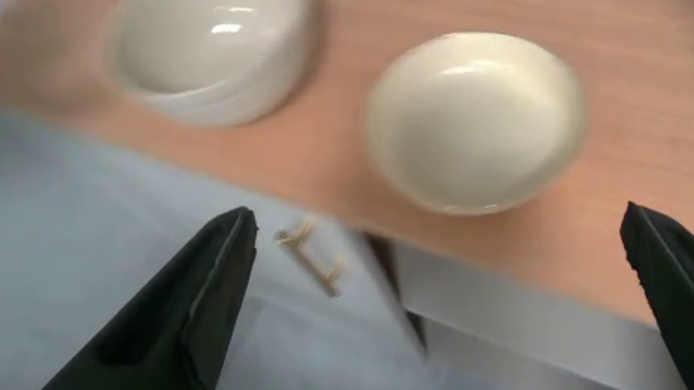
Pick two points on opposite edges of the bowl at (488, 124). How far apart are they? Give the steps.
True size ~ 14.6 cm
Opposite edges: (366, 124), (584, 124)
Apparent size = 584 - 366 = 218 px
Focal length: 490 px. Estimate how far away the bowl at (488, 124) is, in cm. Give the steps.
Depth = focal length * true size / apparent size = 490 * 14.6 / 218 = 32.8 cm
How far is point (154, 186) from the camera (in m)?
0.563
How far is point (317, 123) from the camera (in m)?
0.384
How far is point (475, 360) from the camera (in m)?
0.945
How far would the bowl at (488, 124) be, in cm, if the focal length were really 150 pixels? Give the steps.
Depth = focal length * true size / apparent size = 150 * 14.6 / 218 = 10.0 cm
